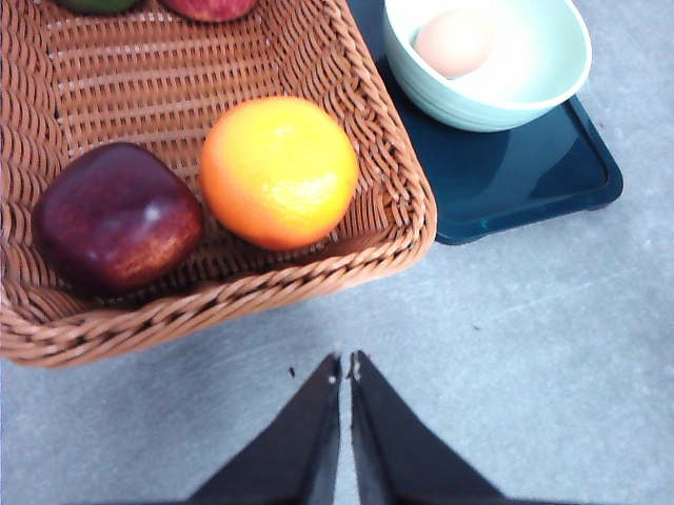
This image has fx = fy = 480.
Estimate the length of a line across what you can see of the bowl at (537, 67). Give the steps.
Real size ≈ 12.6 cm
Opposite edges: (390, 66), (590, 66)
Size in the image = 590 - 390 = 200 px
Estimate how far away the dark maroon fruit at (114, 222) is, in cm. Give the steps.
Real size ≈ 6.0 cm
Opposite edges: (62, 275), (169, 169)
Size in the image = √((169 - 62)² + (275 - 169)²) = 151 px
Depth = focal length · real size / size in the image = 480 · 6.0 / 151 = 19.1 cm
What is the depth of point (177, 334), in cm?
18.3
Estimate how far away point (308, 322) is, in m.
0.261
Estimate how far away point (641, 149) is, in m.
0.377
